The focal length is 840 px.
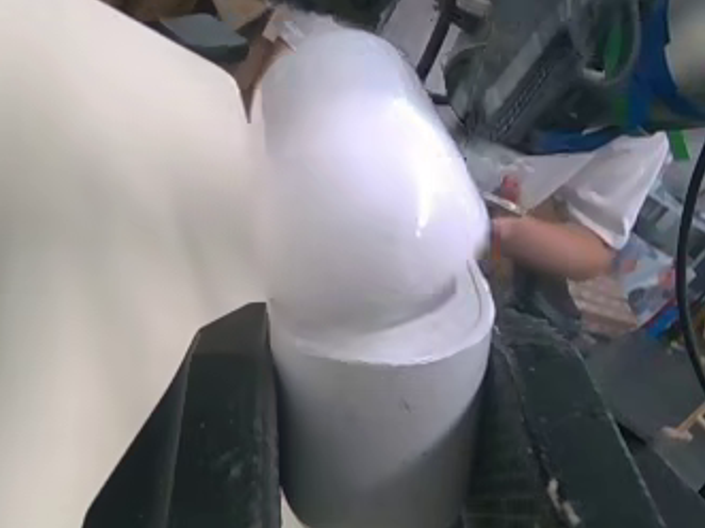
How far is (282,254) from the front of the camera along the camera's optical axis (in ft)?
0.239

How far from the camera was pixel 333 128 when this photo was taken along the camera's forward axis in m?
0.071

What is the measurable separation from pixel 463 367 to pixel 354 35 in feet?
0.115

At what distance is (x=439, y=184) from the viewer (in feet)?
0.233

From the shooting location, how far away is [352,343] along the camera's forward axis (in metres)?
0.071

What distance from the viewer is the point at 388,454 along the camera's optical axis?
74mm

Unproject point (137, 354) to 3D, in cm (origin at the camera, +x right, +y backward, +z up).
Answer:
(-7.2, -27.6, -3.0)

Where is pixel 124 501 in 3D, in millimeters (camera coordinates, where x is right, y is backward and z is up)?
(-18, -63, -18)

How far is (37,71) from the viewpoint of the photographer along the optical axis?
1.326ft

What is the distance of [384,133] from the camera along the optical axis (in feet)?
0.233

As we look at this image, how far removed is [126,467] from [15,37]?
411 millimetres

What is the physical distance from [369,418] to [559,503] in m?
0.017

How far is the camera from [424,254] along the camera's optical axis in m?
0.069

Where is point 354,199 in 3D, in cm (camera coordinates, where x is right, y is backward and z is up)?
(0.0, -6.9, 0.5)

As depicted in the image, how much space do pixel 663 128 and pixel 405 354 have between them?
0.263 m

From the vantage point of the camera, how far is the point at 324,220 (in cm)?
7.0

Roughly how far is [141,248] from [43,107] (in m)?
0.099

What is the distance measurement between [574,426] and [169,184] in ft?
1.136

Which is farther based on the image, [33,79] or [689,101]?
[33,79]
